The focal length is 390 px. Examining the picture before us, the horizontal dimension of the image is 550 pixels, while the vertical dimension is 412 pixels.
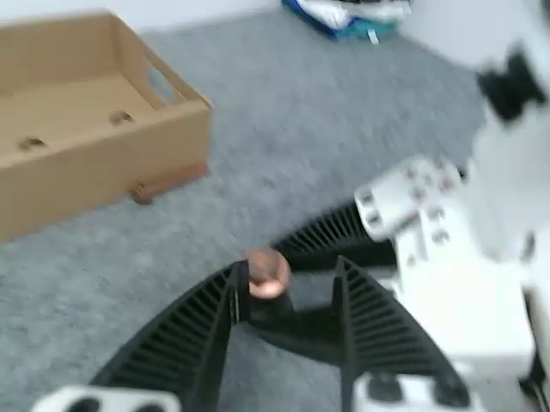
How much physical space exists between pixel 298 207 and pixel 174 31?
353mm

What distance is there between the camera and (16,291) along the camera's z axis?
0.26m

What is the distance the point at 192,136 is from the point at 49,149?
110mm

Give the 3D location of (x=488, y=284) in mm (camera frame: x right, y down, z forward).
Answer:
(60, 22, 108)

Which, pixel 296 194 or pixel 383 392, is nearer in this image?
pixel 383 392

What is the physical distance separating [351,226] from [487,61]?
58.4 cm

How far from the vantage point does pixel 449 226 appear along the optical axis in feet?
0.40

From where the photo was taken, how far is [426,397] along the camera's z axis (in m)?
0.07

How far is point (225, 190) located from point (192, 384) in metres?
0.28

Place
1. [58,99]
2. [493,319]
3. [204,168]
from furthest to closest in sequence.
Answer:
[58,99]
[204,168]
[493,319]

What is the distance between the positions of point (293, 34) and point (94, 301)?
504 mm

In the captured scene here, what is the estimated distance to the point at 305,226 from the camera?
7.04 inches

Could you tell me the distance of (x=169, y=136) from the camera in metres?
0.32

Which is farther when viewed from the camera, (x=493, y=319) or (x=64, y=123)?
(x=64, y=123)

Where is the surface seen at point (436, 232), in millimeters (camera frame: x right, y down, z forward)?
(51, 8, 121)

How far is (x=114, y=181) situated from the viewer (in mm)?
317

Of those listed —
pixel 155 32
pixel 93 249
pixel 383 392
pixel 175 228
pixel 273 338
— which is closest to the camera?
pixel 383 392

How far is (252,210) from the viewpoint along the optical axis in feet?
1.13

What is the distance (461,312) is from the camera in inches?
4.21

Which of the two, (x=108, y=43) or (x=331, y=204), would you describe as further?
(x=108, y=43)

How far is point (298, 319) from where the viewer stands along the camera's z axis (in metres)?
0.16

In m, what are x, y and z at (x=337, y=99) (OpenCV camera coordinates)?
(0.082, -0.138, 0.500)

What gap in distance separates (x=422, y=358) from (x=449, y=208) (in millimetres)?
59
